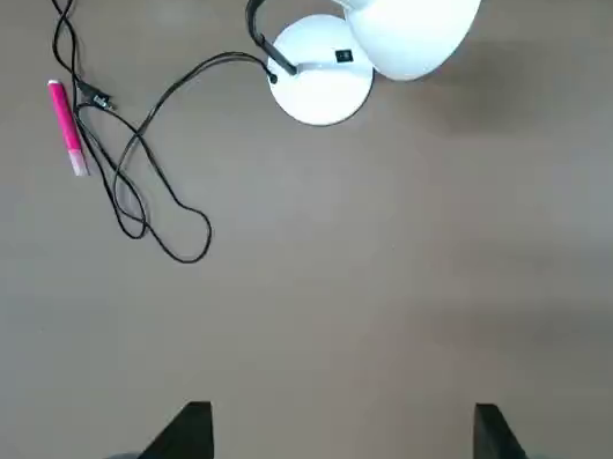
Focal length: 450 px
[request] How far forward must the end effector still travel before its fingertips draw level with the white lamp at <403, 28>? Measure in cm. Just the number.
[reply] 17.6
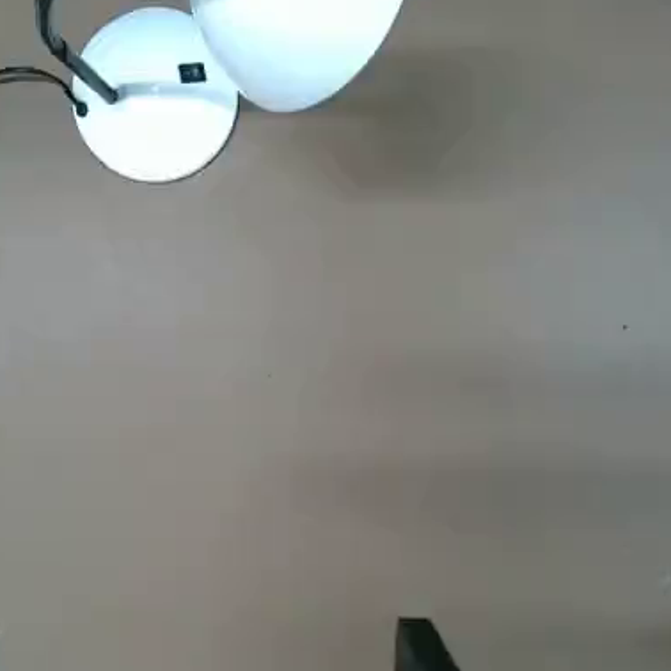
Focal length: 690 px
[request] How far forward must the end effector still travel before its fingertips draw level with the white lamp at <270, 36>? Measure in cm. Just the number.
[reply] 17.0
